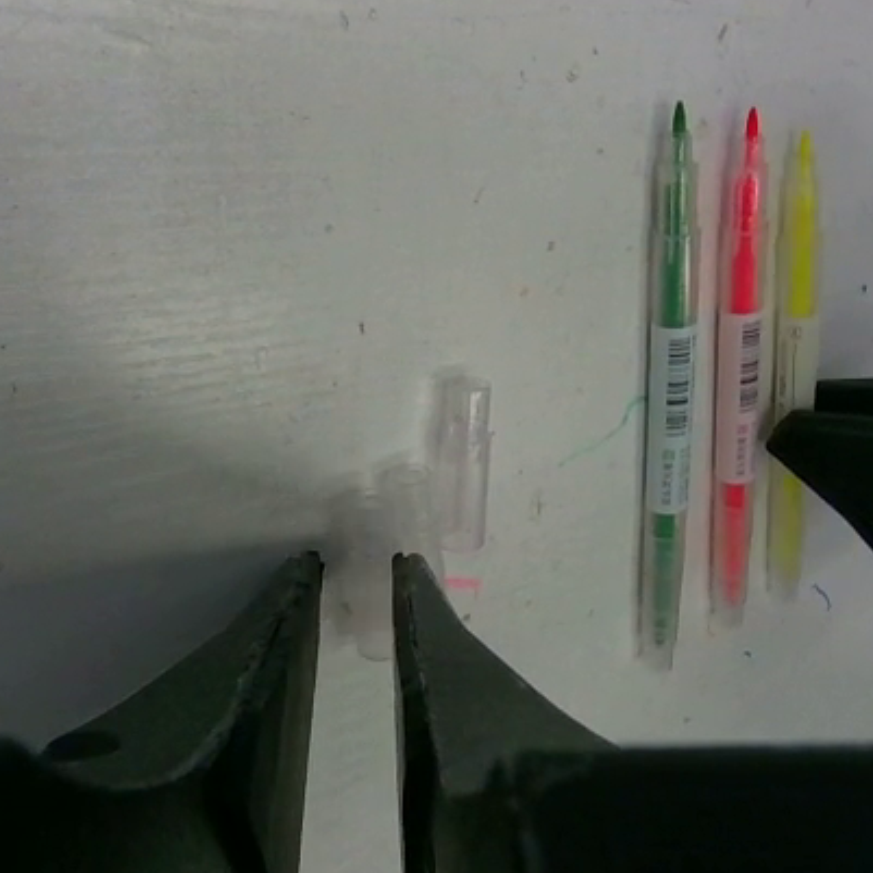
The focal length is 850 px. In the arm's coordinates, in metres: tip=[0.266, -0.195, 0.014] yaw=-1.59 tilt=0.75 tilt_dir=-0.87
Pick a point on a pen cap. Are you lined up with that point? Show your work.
Pen cap: pixel (466, 399)
Where the gripper would land if lowered vertically: (342, 549)
Gap right in the image ≈ 0.029 m
Gap up in the image ≈ 0.024 m
Image right, in the arm's axes = (cos(yaw), sin(yaw)) = (cos(-1.59), sin(-1.59)) = (-0.019, -1.000)
Image up, in the arm's axes = (-sin(yaw), cos(yaw)) = (1.000, -0.019)
Move = gap right × image right + gap up × image up = 0.029 × (-0.019, -1.000) + 0.024 × (1.000, -0.019) = (0.023, -0.029) m
Goal = tip + move = (0.266, -0.195) + (0.023, -0.029) = (0.289, -0.224) m
Length of the move = √(0.023² + (-0.029)²) = 0.037 m
Lined up (within 0.02 m)? 0.037 ≥ 0.02, so no
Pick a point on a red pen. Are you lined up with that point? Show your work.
Red pen: pixel (741, 279)
Where the gripper would land if lowered vertically: (342, 549)
Gap right in the image ≈ 0.105 m
Gap up in the image ≈ 0.039 m
Image right, in the arm's axes = (cos(yaw), sin(yaw)) = (cos(-1.59), sin(-1.59)) = (-0.019, -1.000)
Image up, in the arm's axes = (-sin(yaw), cos(yaw)) = (1.000, -0.019)
Move = gap right × image right + gap up × image up = 0.105 × (-0.019, -1.000) + 0.039 × (1.000, -0.019) = (0.037, -0.106) m
Goal = tip + move = (0.266, -0.195) + (0.037, -0.106) = (0.303, -0.301) m
Length of the move = √(0.037² + (-0.106)²) = 0.112 m
Lined up (within 0.02 m)? 0.112 ≥ 0.02, so no
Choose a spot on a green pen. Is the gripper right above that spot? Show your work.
Green pen: pixel (673, 225)
Where the gripper would land if lowered vertically: (342, 549)
Gap right in the image ≈ 0.078 m
Gap up in the image ≈ 0.053 m
Image right, in the arm's axes = (cos(yaw), sin(yaw)) = (cos(-1.59), sin(-1.59)) = (-0.019, -1.000)
Image up, in the arm's axes = (-sin(yaw), cos(yaw)) = (1.000, -0.019)
Move = gap right × image right + gap up × image up = 0.078 × (-0.019, -1.000) + 0.053 × (1.000, -0.019) = (0.052, -0.079) m
Goal = tip + move = (0.266, -0.195) + (0.052, -0.079) = (0.318, -0.274) m
Length of the move = √(0.052² + (-0.079)²) = 0.095 m
Lined up (within 0.02 m)? 0.095 ≥ 0.02, so no
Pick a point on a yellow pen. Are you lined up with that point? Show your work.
Yellow pen: pixel (800, 247)
Where the gripper would land if lowered vertically: (342, 549)
Gap right in the image ≈ 0.134 m
Gap up in the image ≈ 0.044 m
Image right, in the arm's axes = (cos(yaw), sin(yaw)) = (cos(-1.59), sin(-1.59)) = (-0.019, -1.000)
Image up, in the arm's axes = (-sin(yaw), cos(yaw)) = (1.000, -0.019)
Move = gap right × image right + gap up × image up = 0.134 × (-0.019, -1.000) + 0.044 × (1.000, -0.019) = (0.041, -0.135) m
Goal = tip + move = (0.266, -0.195) + (0.041, -0.135) = (0.307, -0.330) m
Length of the move = √(0.041² + (-0.135)²) = 0.141 m
Lined up (within 0.02 m)? 0.141 ≥ 0.02, so no
